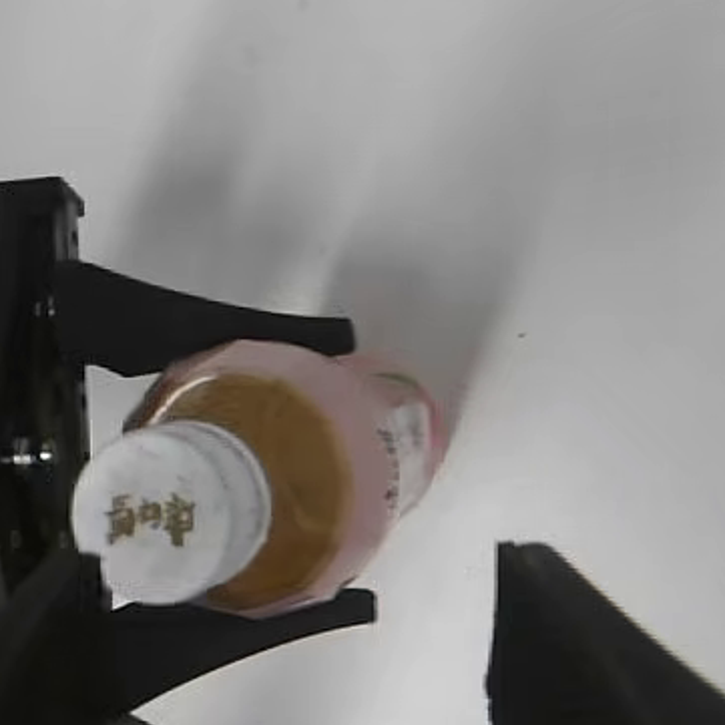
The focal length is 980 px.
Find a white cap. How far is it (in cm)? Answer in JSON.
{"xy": [171, 503], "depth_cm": 16.0}
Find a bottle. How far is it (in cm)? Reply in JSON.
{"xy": [270, 460], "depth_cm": 19.2}
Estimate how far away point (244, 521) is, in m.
0.166
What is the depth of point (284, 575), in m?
0.197
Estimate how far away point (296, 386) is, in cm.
20.5
